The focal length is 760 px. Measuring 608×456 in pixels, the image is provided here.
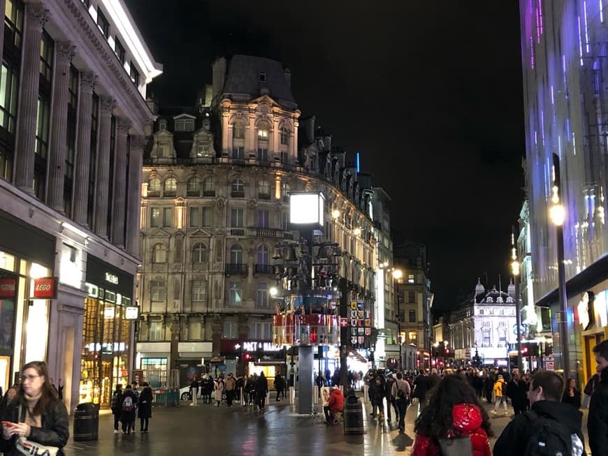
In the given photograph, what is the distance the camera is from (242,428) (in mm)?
26125

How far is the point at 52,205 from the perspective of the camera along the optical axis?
31594 millimetres

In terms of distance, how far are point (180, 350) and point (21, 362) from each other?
36.1 m

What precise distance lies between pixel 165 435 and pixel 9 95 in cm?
1367

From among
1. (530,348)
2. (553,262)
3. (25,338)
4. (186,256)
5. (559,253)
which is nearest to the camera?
(559,253)

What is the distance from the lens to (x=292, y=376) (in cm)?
4706

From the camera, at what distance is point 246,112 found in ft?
216

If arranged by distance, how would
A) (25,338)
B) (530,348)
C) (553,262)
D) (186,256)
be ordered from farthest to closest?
1. (186,256)
2. (530,348)
3. (553,262)
4. (25,338)

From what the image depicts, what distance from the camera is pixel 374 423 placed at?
27.5 m

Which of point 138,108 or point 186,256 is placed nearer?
point 138,108

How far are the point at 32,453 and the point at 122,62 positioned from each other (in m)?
39.3

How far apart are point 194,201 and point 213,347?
41.3ft

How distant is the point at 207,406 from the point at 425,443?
37.9m

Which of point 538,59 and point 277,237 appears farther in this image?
point 277,237

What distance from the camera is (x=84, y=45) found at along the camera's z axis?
35.0m

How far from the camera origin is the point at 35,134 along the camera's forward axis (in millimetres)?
29875

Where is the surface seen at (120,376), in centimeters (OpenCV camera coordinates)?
(-1024, 827, 4216)

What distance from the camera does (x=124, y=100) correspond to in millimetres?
42719

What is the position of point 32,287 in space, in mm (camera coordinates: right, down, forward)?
(-10339, 2262, 28766)

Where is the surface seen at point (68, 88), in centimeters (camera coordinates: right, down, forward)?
(-1074, -638, 3450)

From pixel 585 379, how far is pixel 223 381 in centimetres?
2001

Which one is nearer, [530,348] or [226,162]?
[530,348]

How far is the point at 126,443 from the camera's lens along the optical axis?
2139 cm
